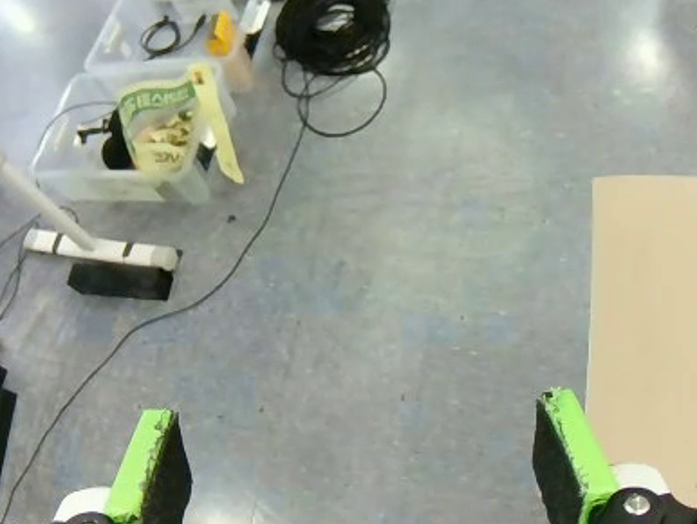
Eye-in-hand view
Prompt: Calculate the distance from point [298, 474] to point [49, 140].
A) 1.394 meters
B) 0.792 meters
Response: A

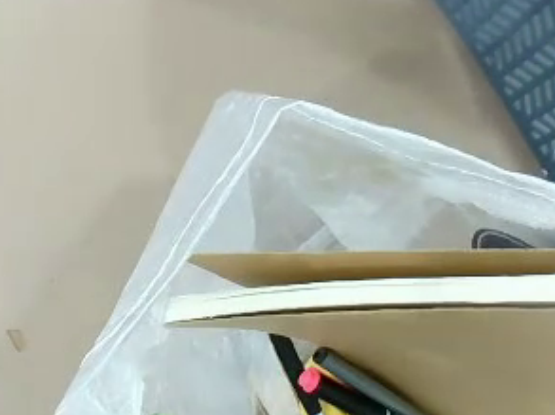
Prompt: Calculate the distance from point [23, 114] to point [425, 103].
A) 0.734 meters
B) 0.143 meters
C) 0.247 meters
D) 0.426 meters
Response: C

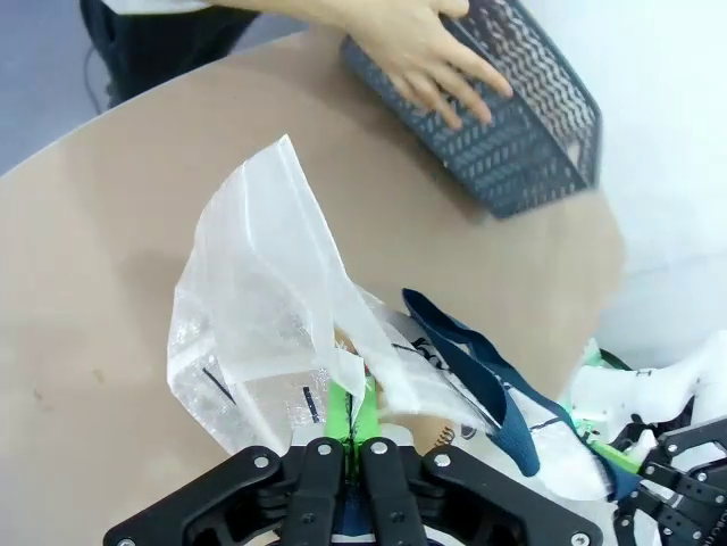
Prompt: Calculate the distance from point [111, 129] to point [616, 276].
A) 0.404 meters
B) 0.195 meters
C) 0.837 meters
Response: C

